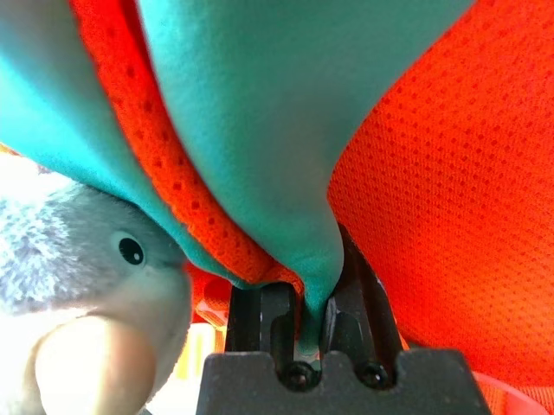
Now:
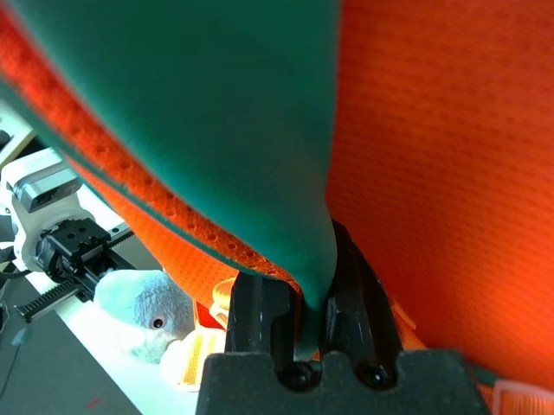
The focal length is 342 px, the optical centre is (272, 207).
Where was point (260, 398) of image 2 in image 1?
on the gripper
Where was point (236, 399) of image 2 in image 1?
on the gripper
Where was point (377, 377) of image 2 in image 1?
on the gripper
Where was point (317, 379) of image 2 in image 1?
on the gripper
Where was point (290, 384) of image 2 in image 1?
on the gripper
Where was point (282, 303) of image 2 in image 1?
on the gripper
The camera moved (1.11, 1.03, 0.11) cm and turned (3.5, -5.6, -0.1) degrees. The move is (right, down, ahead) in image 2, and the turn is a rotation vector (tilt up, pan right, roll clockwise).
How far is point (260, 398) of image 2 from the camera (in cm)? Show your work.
In image 1: it moves with the camera, so can't triangulate
Estimated depth ≈ 5.9 cm
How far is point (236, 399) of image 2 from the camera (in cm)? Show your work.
In image 1: it moves with the camera, so can't triangulate
Estimated depth ≈ 5.9 cm
